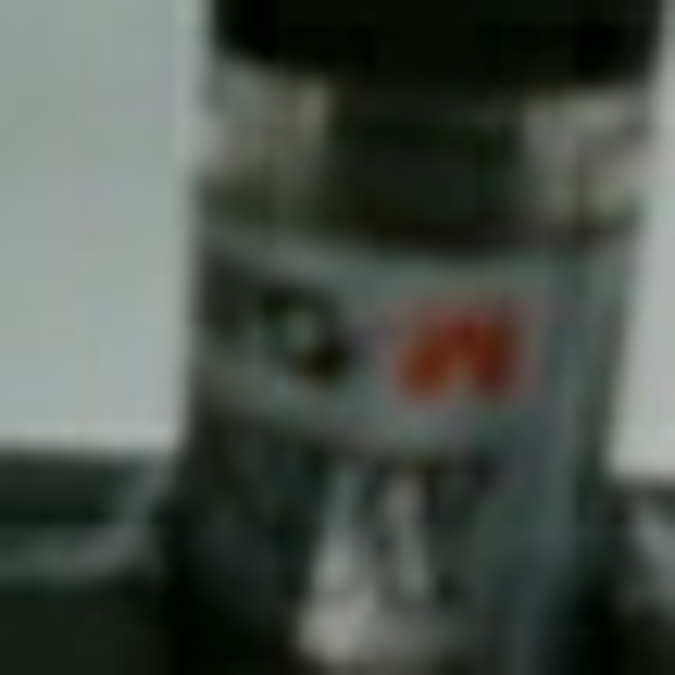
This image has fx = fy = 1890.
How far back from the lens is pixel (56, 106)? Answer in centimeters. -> 18.6 cm
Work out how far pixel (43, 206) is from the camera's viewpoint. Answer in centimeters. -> 19.0 cm
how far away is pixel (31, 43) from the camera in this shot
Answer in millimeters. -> 183 mm
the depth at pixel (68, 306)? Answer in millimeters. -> 194 mm
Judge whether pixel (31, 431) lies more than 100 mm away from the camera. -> Yes
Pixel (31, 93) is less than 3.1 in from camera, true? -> No
